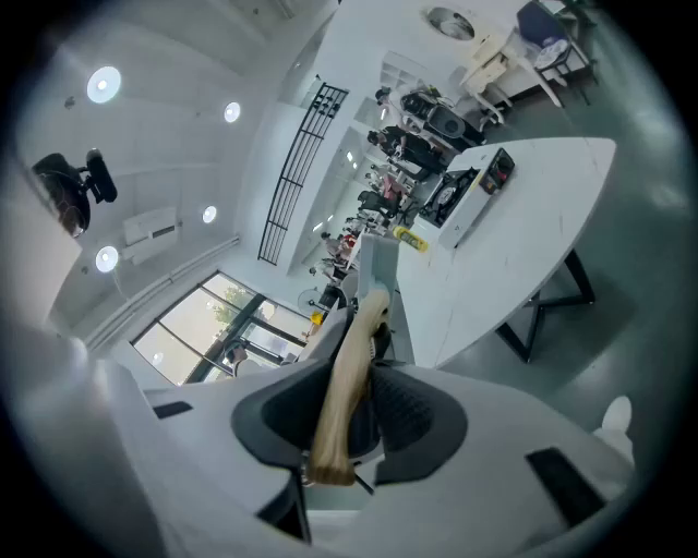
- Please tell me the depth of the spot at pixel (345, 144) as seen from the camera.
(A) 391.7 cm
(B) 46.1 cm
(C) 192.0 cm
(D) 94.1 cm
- A
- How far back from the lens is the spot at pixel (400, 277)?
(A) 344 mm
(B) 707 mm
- B
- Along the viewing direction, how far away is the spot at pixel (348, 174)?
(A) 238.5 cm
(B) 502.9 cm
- B
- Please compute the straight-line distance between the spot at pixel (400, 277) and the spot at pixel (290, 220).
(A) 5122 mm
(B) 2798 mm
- A
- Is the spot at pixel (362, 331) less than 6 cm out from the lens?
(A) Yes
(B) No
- B
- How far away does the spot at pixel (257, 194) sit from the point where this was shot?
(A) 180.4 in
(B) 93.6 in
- A
